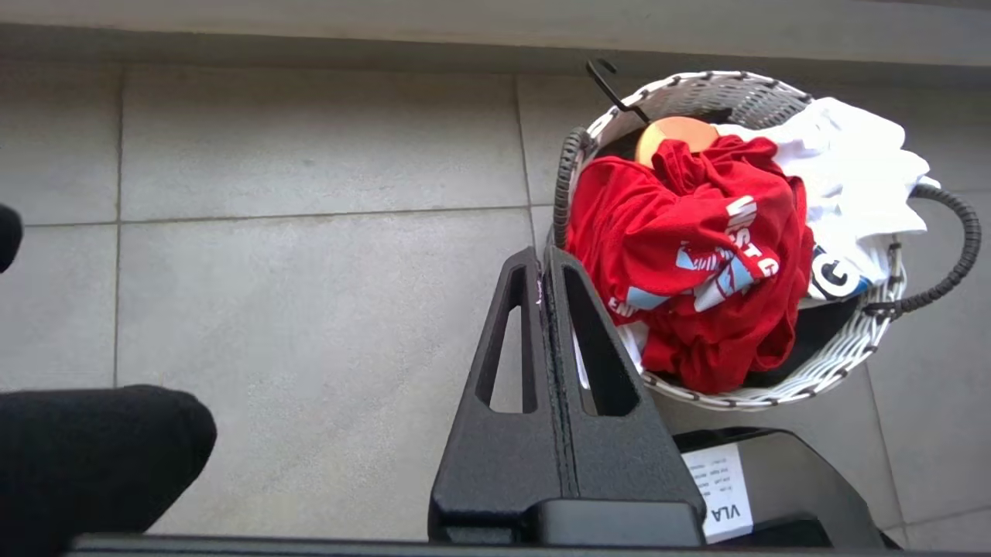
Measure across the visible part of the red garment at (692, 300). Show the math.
Actual size ≈ 23.1 cm
Edges: (683, 142), (698, 390)
Apparent size = √((698 - 683)² + (390 - 142)²) = 248 px
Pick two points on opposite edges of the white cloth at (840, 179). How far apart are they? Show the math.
Actual size ≈ 18.9 cm
Edges: (802, 111), (890, 270)
Apparent size = √((890 - 802)² + (270 - 111)²) = 182 px
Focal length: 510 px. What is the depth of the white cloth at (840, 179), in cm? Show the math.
Depth = focal length × actual size / apparent size = 510 × 18.9 / 182 = 53.0 cm
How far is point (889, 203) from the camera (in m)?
0.495
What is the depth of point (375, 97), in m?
0.799
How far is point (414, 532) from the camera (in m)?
0.686
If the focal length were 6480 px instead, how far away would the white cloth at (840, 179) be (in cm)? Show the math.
Depth = focal length × actual size / apparent size = 6480 × 18.9 / 182 = 672.9 cm
